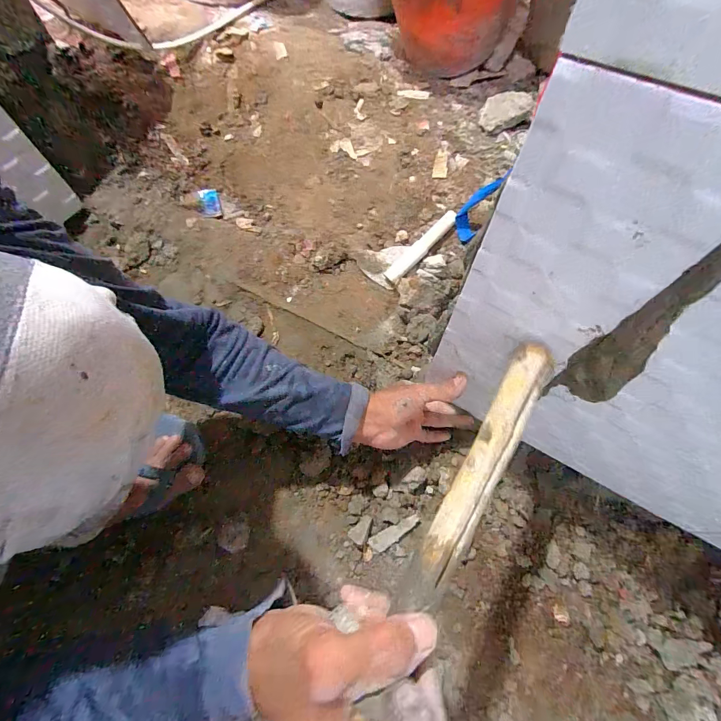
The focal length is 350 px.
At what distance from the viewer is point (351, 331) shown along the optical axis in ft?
1.836

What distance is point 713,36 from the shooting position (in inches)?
5.20

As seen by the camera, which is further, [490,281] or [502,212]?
[490,281]

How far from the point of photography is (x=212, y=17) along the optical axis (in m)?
0.722

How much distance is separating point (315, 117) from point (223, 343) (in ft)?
1.877

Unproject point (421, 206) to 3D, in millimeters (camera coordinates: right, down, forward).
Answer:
(109, -275, 632)

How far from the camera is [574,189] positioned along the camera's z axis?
0.196 m

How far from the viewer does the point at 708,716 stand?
0.395 m

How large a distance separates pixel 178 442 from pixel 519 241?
0.504 metres

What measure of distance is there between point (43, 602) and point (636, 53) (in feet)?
2.149

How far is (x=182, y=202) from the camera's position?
26.88 inches

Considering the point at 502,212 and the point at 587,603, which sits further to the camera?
the point at 587,603

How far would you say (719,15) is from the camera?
0.128 m

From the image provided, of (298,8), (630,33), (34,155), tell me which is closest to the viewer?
(630,33)

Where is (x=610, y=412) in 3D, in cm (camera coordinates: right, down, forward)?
(23.6, 4.9, 33.4)

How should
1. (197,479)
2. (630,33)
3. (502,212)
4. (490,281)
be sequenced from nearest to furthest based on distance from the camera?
(630,33) → (502,212) → (490,281) → (197,479)

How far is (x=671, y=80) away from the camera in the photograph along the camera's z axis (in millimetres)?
146

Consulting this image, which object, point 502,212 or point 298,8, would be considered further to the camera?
point 298,8

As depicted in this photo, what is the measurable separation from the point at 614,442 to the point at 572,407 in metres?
0.064

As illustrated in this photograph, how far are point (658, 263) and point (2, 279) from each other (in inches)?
12.72

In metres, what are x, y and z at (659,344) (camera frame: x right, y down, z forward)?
(0.206, -0.011, 0.244)

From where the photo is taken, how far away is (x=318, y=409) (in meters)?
0.397

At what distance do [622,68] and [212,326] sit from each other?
0.349 metres
